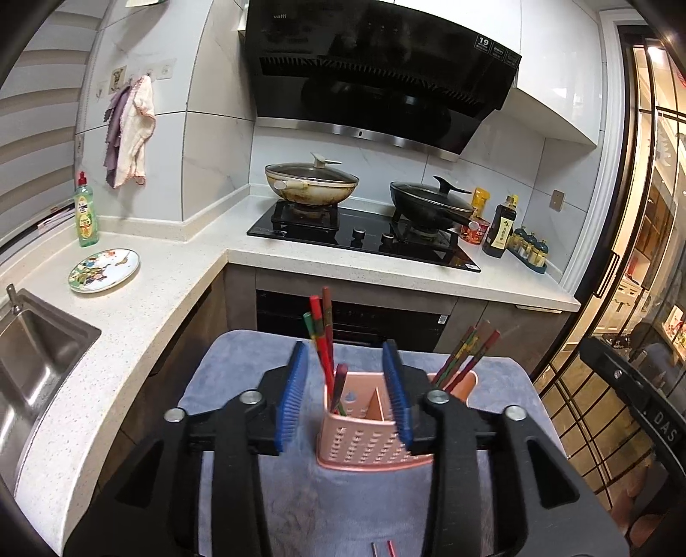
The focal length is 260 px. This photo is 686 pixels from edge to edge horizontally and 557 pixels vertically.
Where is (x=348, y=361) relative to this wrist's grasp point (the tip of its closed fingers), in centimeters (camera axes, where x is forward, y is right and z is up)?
(34.2, 0.9, -12.0)

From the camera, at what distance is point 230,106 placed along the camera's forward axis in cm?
69.4

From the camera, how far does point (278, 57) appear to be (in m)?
0.618

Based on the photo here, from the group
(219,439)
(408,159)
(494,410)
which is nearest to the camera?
(219,439)

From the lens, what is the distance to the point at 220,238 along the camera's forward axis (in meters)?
0.682

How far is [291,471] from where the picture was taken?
274 mm

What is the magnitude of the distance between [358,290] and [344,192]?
31.8 cm

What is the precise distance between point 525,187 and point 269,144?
131.1 cm

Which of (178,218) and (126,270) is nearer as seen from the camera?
(126,270)

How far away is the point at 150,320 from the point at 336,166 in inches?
38.10

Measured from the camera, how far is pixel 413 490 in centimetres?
26.2

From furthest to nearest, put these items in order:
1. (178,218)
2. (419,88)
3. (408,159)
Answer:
(408,159), (419,88), (178,218)

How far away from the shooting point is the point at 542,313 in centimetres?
78.4

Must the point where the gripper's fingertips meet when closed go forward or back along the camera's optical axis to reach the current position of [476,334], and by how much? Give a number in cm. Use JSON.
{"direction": "forward", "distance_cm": 12.7}

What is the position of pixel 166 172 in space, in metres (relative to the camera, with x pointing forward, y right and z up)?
(0.537, -0.467, 0.276)

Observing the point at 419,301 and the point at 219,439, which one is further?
the point at 419,301

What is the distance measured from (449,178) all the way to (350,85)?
621 mm

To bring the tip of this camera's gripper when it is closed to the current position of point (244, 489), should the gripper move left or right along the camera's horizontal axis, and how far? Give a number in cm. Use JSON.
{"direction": "left", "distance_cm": 2.3}

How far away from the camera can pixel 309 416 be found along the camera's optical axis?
1.175 feet

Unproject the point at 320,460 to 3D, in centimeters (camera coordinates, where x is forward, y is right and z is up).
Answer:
(29.0, -3.2, -24.3)

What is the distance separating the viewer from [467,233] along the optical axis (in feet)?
3.537

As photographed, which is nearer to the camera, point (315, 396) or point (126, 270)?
point (315, 396)

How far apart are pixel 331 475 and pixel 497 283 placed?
2.458ft

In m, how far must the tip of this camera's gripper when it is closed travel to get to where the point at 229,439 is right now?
0.079

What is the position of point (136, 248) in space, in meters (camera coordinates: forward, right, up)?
(0.550, -0.562, 0.081)

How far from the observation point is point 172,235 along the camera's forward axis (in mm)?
612

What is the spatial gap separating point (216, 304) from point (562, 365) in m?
1.376
